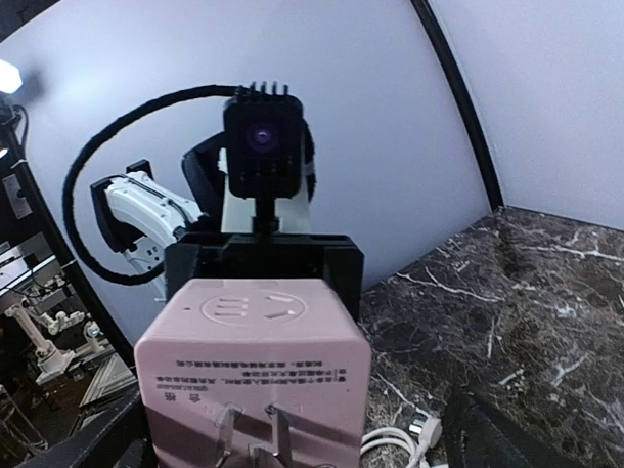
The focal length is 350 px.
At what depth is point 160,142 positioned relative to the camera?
65.9 centimetres

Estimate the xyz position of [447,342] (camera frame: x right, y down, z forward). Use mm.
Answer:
(214, 171, 508)

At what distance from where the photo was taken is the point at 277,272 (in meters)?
0.167

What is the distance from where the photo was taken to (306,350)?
0.263ft

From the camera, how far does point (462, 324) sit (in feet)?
1.741

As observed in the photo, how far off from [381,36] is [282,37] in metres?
0.239

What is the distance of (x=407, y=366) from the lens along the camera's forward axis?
0.505 metres

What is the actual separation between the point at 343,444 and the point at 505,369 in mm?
427

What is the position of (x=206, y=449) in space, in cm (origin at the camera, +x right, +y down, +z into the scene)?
(-2.8, 5.7, 7.8)

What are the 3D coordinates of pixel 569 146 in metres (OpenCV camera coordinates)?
(0.526, -0.175, 0.569)

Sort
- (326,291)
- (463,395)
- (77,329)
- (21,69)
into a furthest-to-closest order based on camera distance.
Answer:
(77,329) → (21,69) → (326,291) → (463,395)

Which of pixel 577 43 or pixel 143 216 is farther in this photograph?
pixel 577 43

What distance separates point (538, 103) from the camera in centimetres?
59.6

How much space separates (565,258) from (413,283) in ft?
1.043

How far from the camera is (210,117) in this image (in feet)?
2.220

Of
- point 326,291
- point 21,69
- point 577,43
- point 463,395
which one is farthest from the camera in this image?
point 21,69

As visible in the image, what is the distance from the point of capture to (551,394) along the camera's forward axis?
0.325m

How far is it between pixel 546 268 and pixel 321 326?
24.18 inches

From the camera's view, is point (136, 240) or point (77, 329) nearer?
point (136, 240)

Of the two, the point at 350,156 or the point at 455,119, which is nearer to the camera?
the point at 350,156

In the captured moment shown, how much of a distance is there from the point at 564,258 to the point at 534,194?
0.866 ft

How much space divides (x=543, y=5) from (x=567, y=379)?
61.2 cm

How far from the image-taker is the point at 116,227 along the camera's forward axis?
43.9 cm
